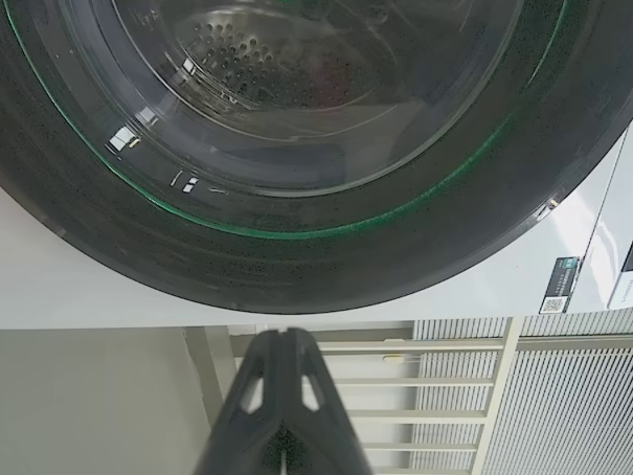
The spot at (331, 96) is how far from the camera, in cm?
Answer: 44.2
The spot at (307, 24) is how far from the camera, in cm?
Answer: 41.8
The spot at (77, 189) is how far from the camera, in cm?
Answer: 40.9
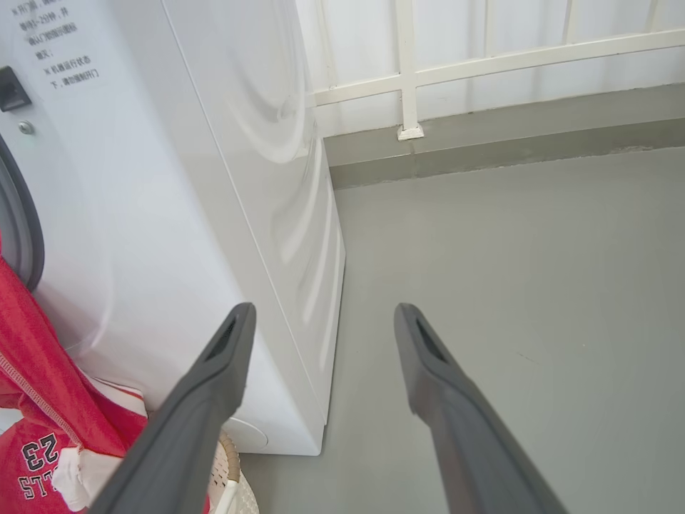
The spot at (292, 83) is how far from the camera, in cm?
Answer: 48.3
The spot at (546, 318) is how far from the camera, in cm?
Answer: 59.4
The spot at (556, 464) is how far from the camera, in cm?
Answer: 41.2
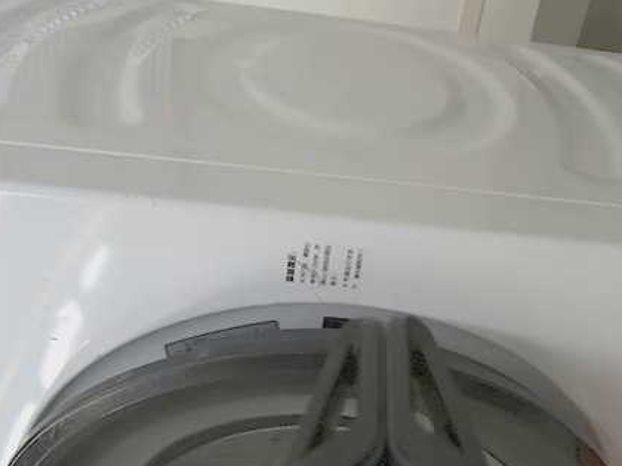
The spot at (131, 167) is how far from the camera, in cm?
Answer: 48.2
The spot at (126, 148) is how far from the camera, in cm?
Answer: 50.5
The spot at (609, 37) is how far from the camera, in cm?
Answer: 118.8
